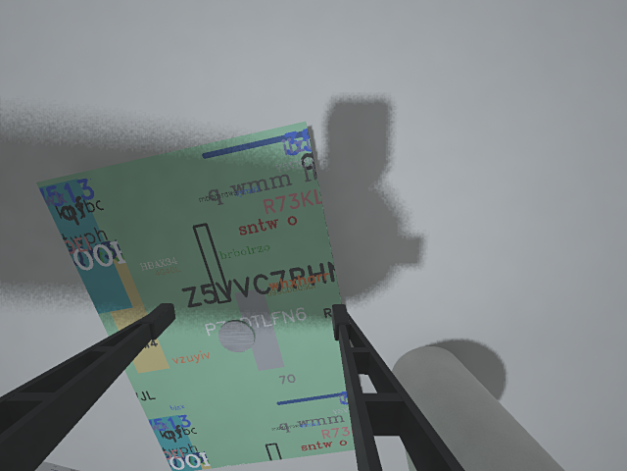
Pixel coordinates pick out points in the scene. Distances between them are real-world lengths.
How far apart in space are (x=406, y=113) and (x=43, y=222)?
0.820 feet

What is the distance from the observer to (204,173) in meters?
0.135

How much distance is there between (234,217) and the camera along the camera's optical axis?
0.141 metres

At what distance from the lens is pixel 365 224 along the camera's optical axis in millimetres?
165

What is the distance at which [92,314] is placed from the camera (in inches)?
7.35

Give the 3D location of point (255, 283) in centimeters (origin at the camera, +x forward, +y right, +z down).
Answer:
(15.1, -3.6, 2.9)

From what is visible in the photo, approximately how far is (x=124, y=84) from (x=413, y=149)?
17.8cm

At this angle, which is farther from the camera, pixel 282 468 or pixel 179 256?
pixel 282 468

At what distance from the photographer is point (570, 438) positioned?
207mm

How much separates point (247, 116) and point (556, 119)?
0.607 feet

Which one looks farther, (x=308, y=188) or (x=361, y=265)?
(x=361, y=265)

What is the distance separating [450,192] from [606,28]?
115 millimetres

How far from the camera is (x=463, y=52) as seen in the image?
0.139m

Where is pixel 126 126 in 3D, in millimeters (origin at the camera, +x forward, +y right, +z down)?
(152, -115, -68)

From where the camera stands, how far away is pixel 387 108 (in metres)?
0.147

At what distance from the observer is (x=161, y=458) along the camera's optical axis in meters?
0.223

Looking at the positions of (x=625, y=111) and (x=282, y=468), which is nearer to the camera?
(x=625, y=111)

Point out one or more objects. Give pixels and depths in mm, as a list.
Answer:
- cup (467, 415): 128 mm
- coin (236, 336): 159 mm
- book (217, 271): 150 mm
